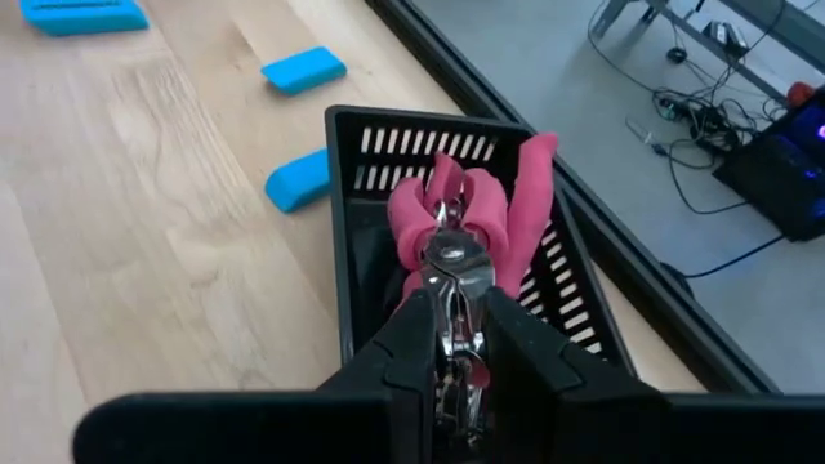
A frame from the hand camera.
<question>Find the true width of the blue eraser at (x=311, y=68). Reply in plain English.</question>
<answer>About 1 inch across.</answer>
<question>What's the z-distance of the blue eraser at (x=311, y=68) from the camera? Reply in plain English.</question>
<answer>The depth is 11 inches.</answer>
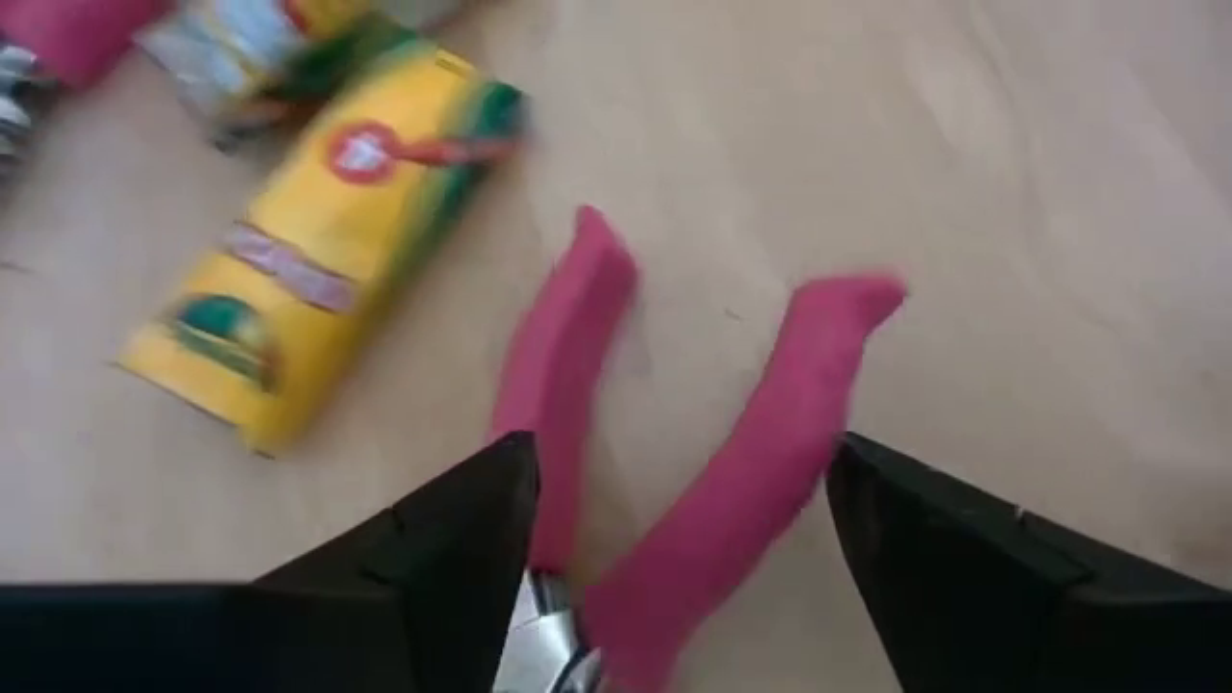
<question>What's the z-distance of the yellow crayon box at (x=251, y=345) from the camera? Reply in plain English.</question>
<answer>The depth is 4 inches.</answer>
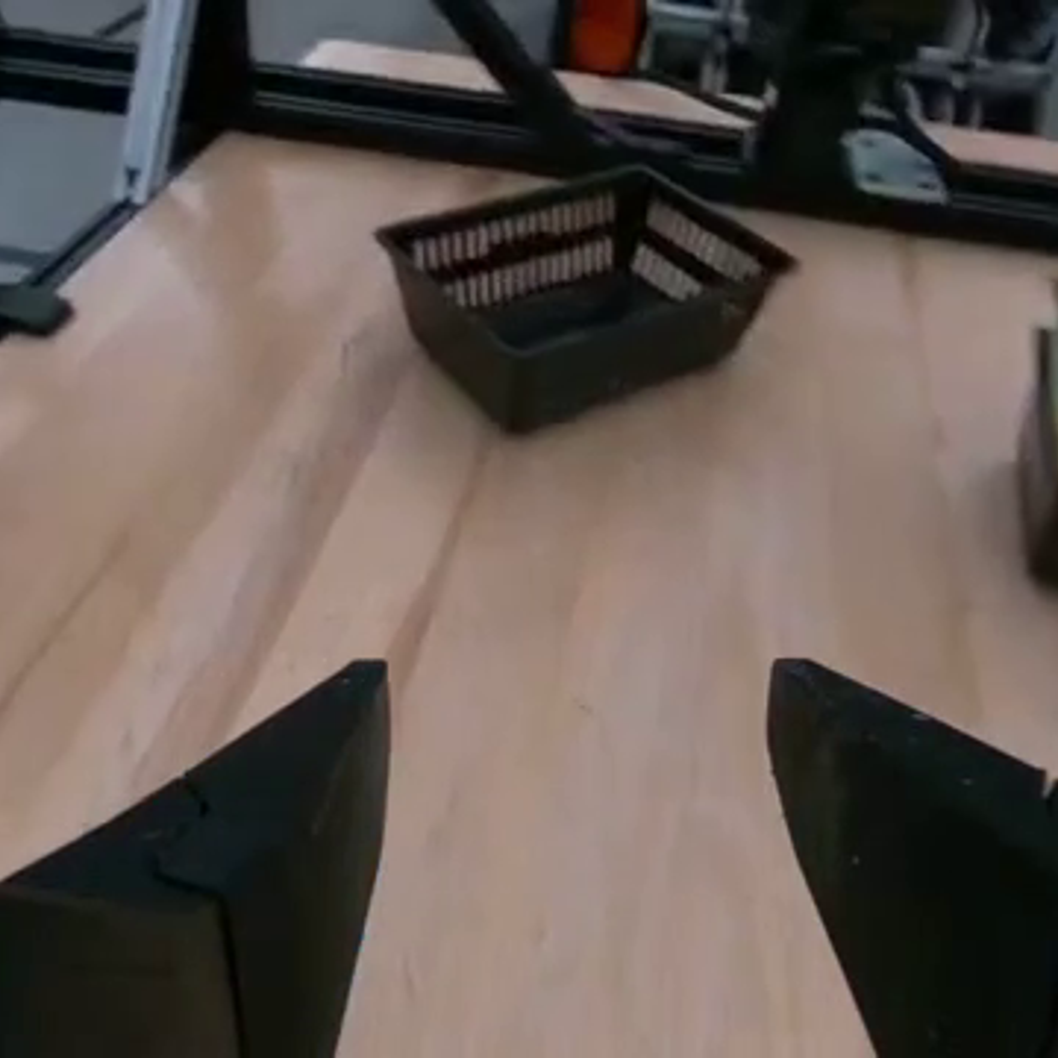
<question>What's the z-distance of the black tray at (x=583, y=283) from the camera? Reply in plain English.</question>
<answer>The depth is 19 inches.</answer>
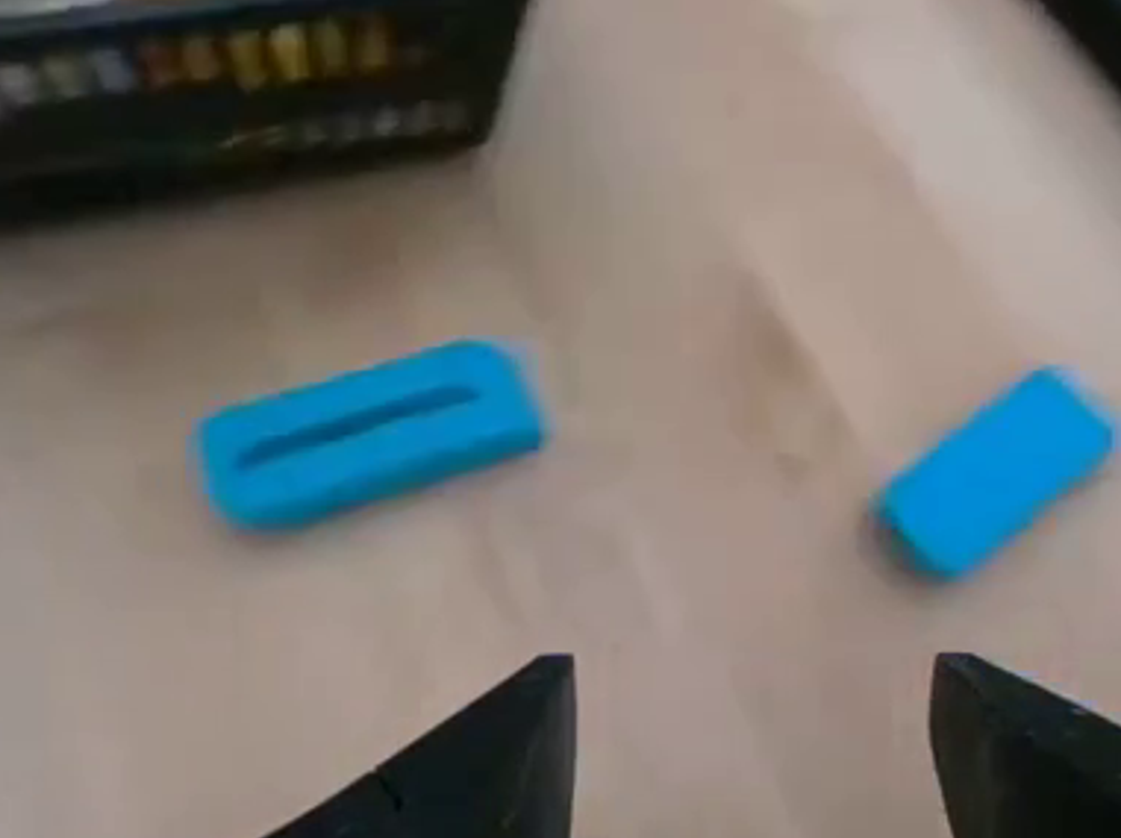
<question>What's the z-distance of the blue eraser at (x=325, y=448) from the camera? Reply in plain English.</question>
<answer>The depth is 7 inches.</answer>
